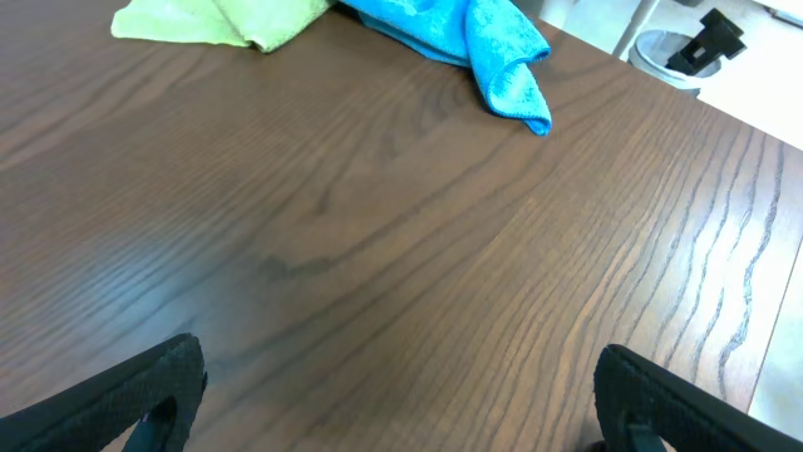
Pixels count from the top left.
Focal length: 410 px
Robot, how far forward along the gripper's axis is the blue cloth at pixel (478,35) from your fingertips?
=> 308 mm
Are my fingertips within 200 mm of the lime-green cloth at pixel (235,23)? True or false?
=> false
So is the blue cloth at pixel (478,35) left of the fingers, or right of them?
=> right
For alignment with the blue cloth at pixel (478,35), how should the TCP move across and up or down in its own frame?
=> right 66 mm; up 74 mm
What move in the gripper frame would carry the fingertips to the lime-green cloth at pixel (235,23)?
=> left 147 mm; up 85 mm; forward 330 mm
